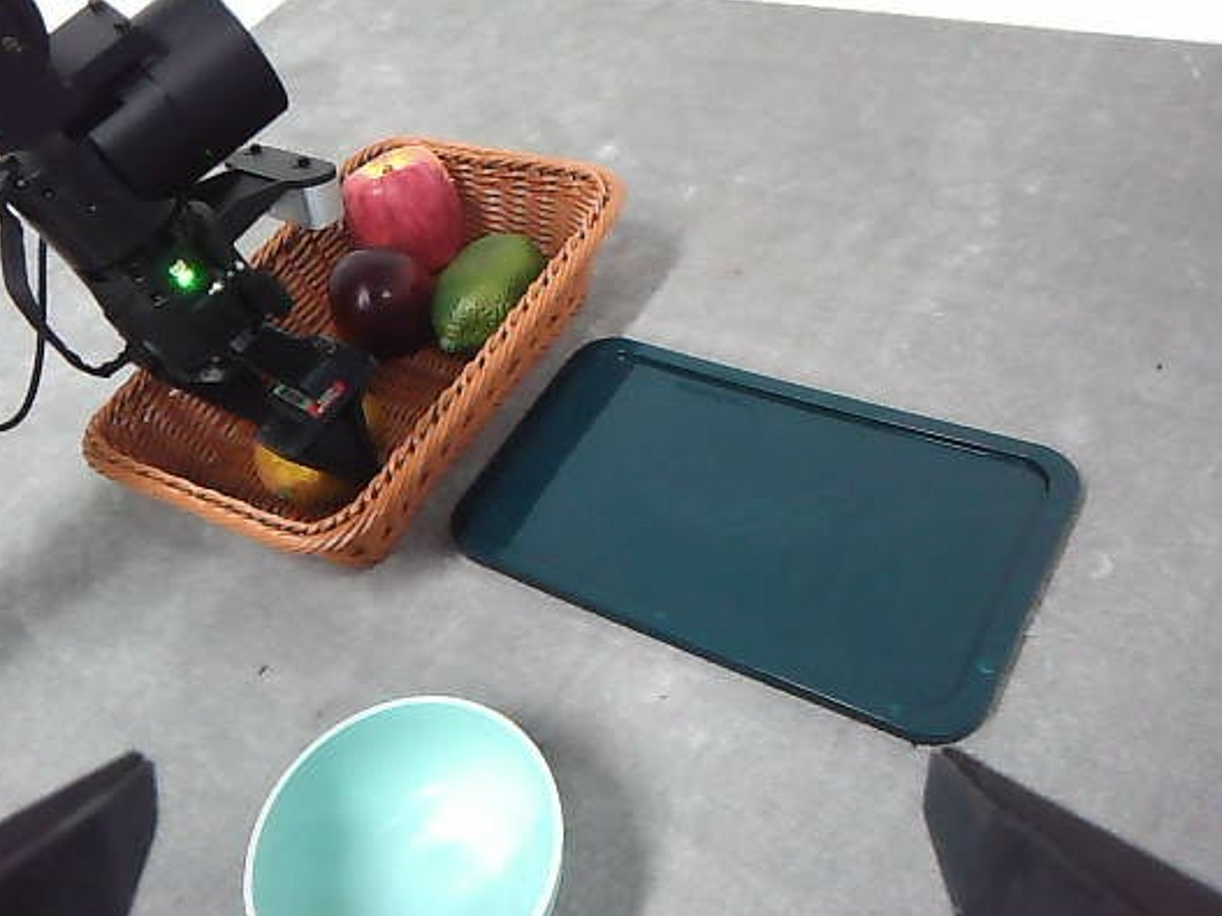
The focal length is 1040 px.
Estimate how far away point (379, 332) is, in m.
0.58
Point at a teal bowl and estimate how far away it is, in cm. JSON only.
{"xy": [406, 849], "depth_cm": 43.1}
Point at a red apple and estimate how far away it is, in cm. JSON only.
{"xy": [399, 198], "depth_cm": 59.3}
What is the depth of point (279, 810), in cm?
40.6
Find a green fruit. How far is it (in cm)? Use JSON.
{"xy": [492, 270], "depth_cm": 56.2}
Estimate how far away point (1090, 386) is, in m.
0.51
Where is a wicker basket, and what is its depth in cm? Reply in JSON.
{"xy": [158, 441], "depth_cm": 57.4}
